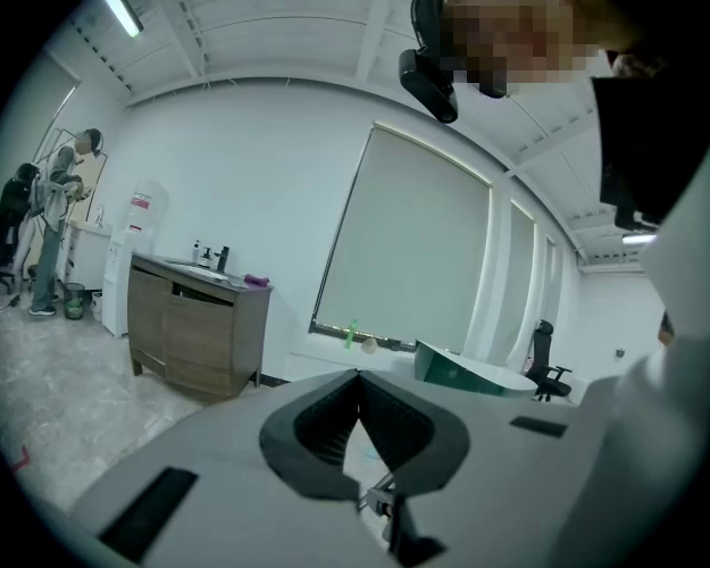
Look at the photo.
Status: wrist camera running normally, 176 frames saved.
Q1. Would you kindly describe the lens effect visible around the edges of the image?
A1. Wide-angle distortion with dark corners

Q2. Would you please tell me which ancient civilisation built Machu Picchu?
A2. Machu Picchu was built by the Inca civilisation.

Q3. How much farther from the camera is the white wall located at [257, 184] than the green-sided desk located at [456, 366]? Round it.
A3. 37 centimetres

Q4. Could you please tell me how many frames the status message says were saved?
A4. 176 frames

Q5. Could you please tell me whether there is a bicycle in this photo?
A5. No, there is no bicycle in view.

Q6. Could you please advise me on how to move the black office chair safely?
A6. Please hold it firmly by the backrest or armrests and roll it slowly, keeping the path clear.

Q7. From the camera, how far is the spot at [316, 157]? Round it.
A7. 117 centimetres

